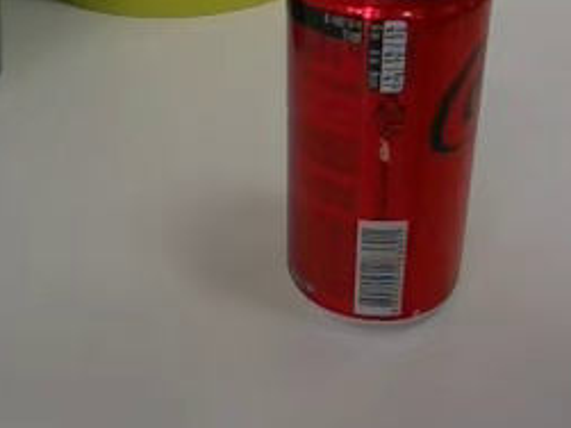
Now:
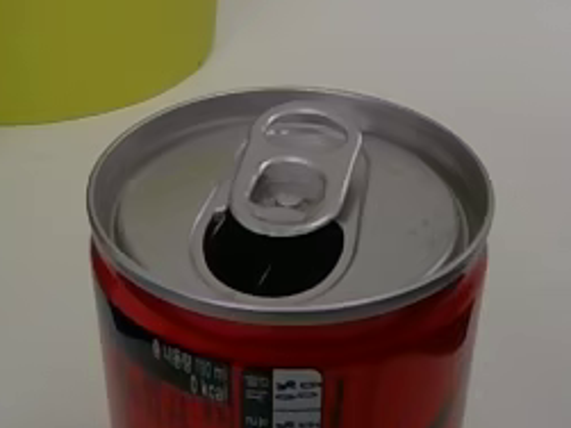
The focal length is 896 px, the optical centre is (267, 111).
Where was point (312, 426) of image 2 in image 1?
[401, 56]
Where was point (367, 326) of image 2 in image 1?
[429, 1]
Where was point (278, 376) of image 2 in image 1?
[386, 25]
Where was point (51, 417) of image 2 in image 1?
[218, 172]
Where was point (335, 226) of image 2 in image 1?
out of view
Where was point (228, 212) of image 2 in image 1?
out of view
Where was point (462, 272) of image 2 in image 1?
out of view
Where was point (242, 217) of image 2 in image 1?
out of view
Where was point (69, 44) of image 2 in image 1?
out of view
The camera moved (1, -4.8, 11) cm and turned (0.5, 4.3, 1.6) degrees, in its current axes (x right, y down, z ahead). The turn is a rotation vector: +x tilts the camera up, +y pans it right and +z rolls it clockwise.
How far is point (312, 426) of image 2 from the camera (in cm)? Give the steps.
Match in image 1: (401, 56)
Lens distortion: small
With the camera's turn undone = (401, 56) rotated by (-0.5, -4.3, -1.6) degrees = (331, 62)
Disparity in y = 62 - 426 = -364 px
Pixels from centre = 62 - 111 = -49 px
Depth = (focal length × move down - pixels from centre × move ahead) / disparity = (896 × (-4.8) - (-49) × 11) / (-364) = (-4300.8 - (-539)) / (-364) = -3761.8 / (-364) = 10.3 cm
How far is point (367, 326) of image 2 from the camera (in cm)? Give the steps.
Match in image 1: (429, 1)
Lens distortion: small
With the camera's turn undone = (429, 1) rotated by (-0.5, -4.3, -1.6) degrees = (357, 7)
Disparity in y = 7 - 326 = -319 px
Pixels from centre = 7 - 111 = -104 px
Depth = (focal length × move down - pixels from centre × move ahead) / disparity = (896 × (-4.8) - (-104) × 11) / (-319) = (-4300.8 - (-1144)) / (-319) = -3156.8 / (-319) = 9.9 cm
